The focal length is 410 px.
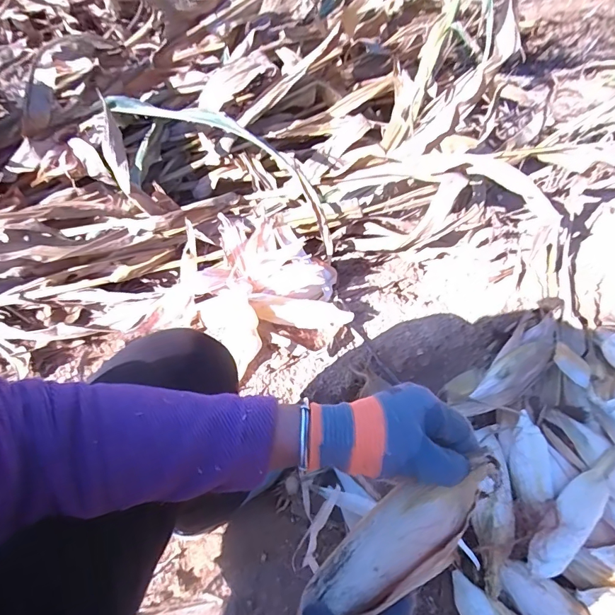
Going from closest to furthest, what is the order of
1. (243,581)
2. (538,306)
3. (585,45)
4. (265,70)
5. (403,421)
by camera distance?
(403,421) < (243,581) < (538,306) < (265,70) < (585,45)

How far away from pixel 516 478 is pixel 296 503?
370mm

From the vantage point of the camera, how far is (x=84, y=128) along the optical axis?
1.061 metres

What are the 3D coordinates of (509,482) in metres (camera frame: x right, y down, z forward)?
(0.341, 0.295, 0.694)

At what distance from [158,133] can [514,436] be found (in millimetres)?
1166

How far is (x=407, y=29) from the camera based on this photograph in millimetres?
1343

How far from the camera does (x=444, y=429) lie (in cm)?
31.3

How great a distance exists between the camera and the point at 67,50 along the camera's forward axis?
105.0 centimetres

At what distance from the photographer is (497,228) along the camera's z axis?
99.0cm

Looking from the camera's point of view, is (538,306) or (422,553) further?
(538,306)

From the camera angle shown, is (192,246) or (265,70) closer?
(192,246)

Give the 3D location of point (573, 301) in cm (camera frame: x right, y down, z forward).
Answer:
(55.3, -1.2, 85.0)

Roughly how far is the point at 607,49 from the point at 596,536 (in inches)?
75.43

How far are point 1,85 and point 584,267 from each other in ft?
5.170

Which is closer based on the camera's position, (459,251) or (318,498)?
(318,498)

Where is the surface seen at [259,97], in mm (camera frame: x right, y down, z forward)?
(-139, -610, 1206)

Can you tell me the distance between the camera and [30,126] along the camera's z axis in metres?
1.065

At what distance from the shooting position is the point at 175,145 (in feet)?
4.005

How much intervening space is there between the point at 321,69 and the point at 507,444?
117.4 cm

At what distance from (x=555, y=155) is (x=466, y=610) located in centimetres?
89.1

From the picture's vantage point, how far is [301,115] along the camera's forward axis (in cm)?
129.6

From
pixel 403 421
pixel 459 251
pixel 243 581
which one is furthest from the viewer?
pixel 459 251

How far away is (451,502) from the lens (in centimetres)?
31.8
